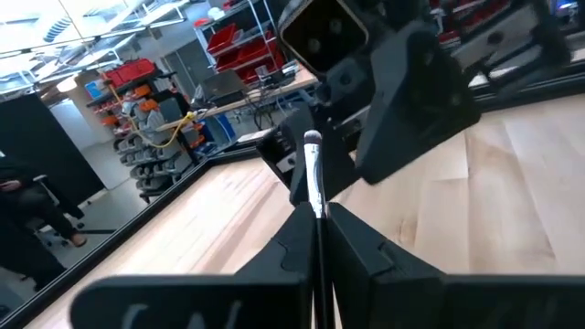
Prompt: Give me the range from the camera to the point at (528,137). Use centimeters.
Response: 32.4

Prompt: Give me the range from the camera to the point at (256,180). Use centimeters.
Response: 52.0

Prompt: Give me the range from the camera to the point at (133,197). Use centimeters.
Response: 366.7

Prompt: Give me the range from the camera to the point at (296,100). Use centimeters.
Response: 241.5

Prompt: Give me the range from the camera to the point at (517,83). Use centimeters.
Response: 14.9

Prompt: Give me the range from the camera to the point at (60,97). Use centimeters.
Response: 420.4

